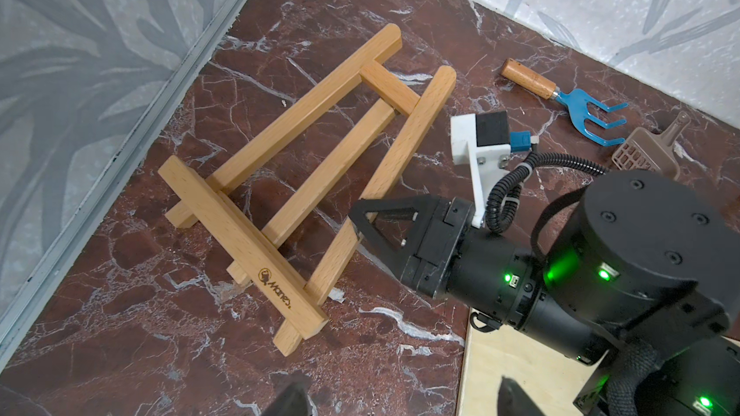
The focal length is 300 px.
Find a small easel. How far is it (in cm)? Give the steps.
Position in the image: (260, 267)
Edges: (231, 255), (451, 68)
Size in pixels = sqrt((451 - 231)^2 + (255 - 68)^2) = 289 px
Actual size: about 24.5 cm
Depth = focal length * actual size / size in pixels = 300 * 24.5 / 289 = 25.4 cm
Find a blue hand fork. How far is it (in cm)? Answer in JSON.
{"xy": [517, 72], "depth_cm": 41.5}
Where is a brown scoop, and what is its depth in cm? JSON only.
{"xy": [646, 152], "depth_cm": 44.6}
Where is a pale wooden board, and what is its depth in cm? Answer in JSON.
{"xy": [503, 353], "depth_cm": 31.5}
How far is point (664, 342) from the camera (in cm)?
13.8
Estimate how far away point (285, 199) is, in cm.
31.8
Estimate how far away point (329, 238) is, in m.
0.316
